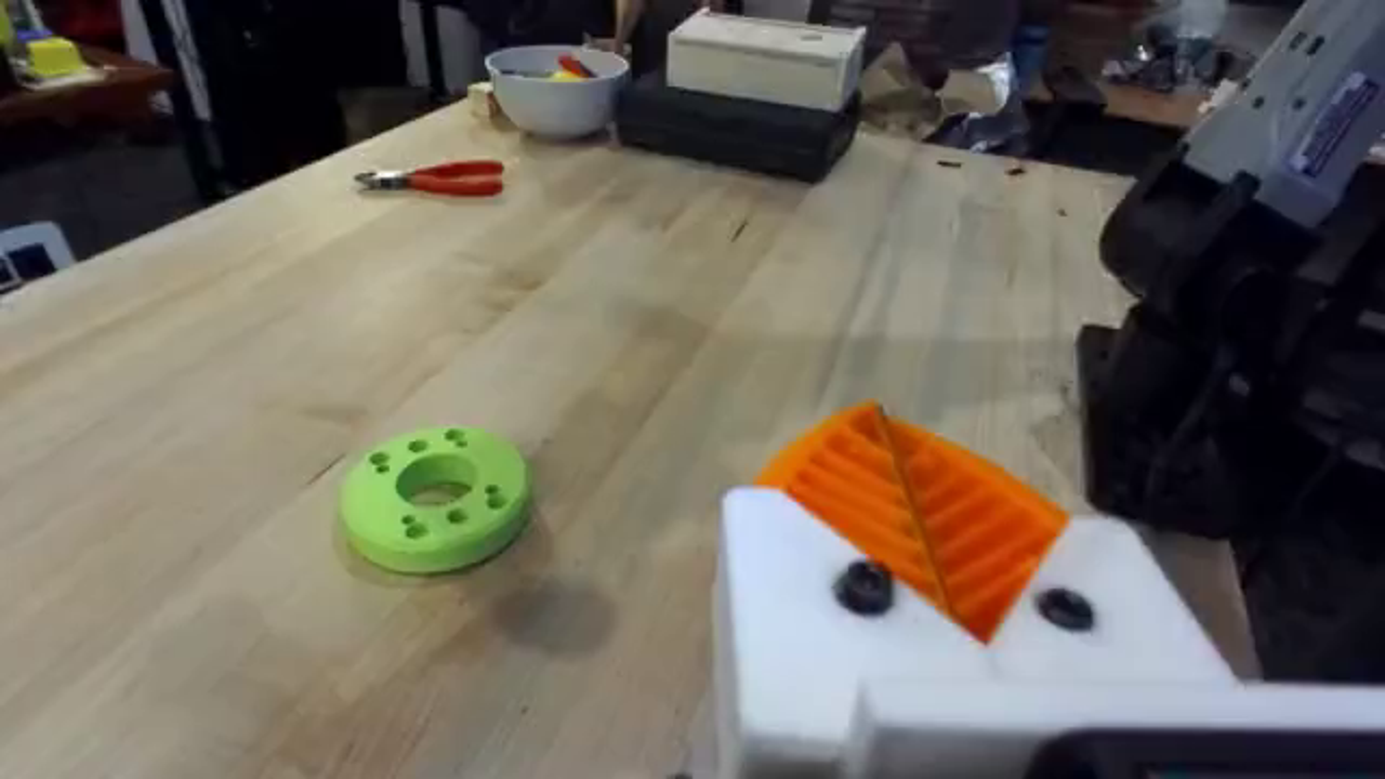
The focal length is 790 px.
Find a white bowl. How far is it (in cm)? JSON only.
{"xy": [559, 87], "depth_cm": 78.9}
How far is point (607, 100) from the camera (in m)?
0.829
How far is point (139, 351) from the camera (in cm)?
49.2
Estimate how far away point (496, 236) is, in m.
0.654
